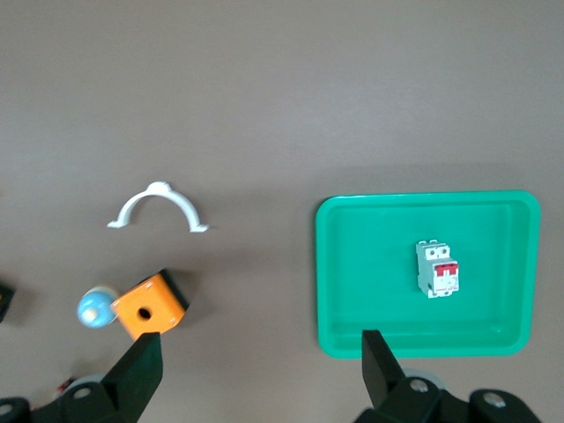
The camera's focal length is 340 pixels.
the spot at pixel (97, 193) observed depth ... 540 mm.
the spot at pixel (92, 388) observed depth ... 106 mm.
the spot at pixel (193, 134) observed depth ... 522 mm.
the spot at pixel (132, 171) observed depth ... 533 mm.
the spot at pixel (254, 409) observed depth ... 597 mm.
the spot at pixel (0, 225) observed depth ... 554 mm.
